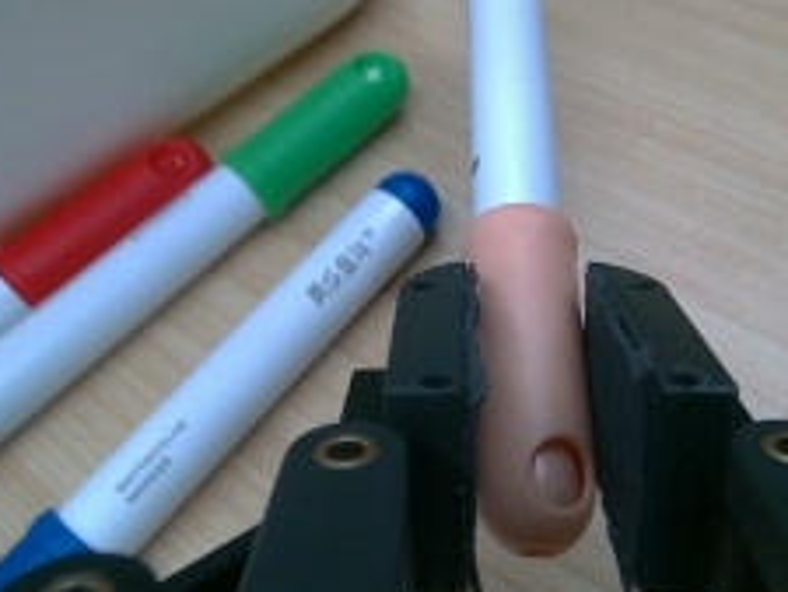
the green-capped marker at (348,106) maximum length	44 millimeters
the green-capped marker at (348,106) width across	16 millimeters
deeper of the peach-capped marker at (534,467) and the green-capped marker at (348,106)	The green-capped marker
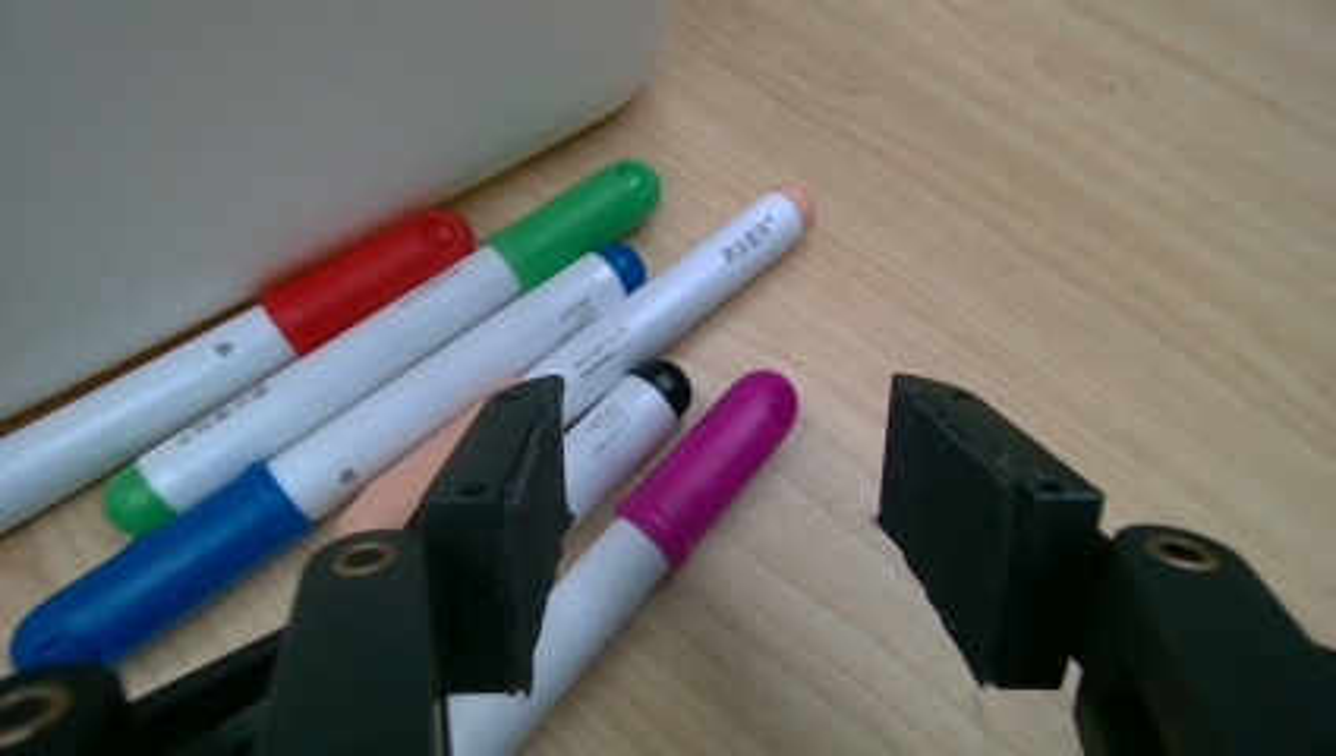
the magenta-capped marker at (679,499) width across	15 millimeters
deeper of the magenta-capped marker at (679,499) and the blue cap at (625,259)	The blue cap
